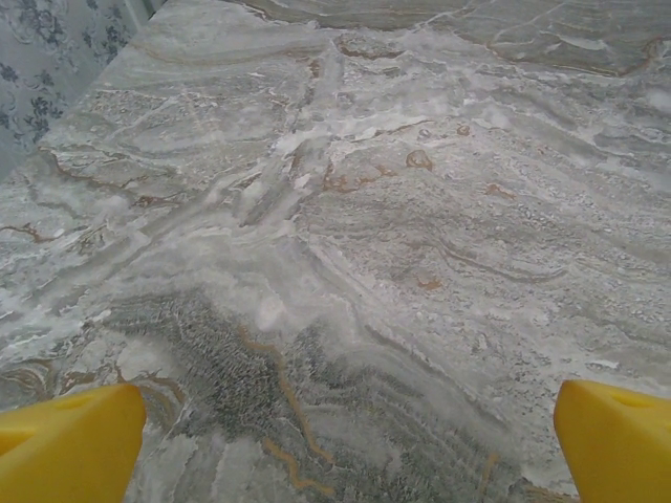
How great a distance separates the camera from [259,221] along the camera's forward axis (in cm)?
19.7

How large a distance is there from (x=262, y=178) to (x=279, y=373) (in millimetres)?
106

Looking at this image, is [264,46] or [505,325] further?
[264,46]

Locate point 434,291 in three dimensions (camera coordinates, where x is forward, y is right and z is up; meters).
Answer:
(0.165, 0.038, -0.016)

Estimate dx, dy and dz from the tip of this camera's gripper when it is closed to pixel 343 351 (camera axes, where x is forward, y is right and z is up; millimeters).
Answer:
(61, 0, -2)

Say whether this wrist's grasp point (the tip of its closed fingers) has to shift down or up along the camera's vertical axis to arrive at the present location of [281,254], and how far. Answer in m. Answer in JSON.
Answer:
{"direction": "up", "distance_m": 0.034}

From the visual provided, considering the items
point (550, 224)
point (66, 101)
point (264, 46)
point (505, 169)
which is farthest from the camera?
point (66, 101)

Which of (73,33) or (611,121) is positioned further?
(73,33)

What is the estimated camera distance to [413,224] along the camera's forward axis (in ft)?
0.614

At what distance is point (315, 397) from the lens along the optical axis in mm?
145

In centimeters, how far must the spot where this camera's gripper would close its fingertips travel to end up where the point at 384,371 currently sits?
5.7

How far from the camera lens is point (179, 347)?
0.161 m

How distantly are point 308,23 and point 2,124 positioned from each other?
0.235 m

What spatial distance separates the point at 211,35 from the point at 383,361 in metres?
0.296

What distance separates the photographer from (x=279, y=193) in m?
0.207

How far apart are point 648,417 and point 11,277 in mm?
241

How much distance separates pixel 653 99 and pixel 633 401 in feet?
0.722

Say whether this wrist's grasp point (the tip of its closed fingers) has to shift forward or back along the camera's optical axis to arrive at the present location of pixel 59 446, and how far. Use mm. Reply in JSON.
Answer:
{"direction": "back", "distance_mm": 25}

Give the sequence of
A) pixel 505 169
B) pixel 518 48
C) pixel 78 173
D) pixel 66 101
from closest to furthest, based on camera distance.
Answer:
pixel 505 169 → pixel 78 173 → pixel 518 48 → pixel 66 101

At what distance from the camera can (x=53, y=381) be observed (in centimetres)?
15.7

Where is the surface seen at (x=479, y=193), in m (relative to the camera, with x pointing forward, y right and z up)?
(0.194, 0.066, 0.028)

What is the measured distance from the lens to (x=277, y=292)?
172 mm

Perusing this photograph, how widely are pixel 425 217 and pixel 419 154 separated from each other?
0.043 m

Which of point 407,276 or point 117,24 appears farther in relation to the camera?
point 117,24

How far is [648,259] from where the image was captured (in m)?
0.165

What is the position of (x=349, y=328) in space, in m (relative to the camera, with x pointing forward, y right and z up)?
(0.160, 0.004, -0.030)

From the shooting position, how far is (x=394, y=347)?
0.502 feet
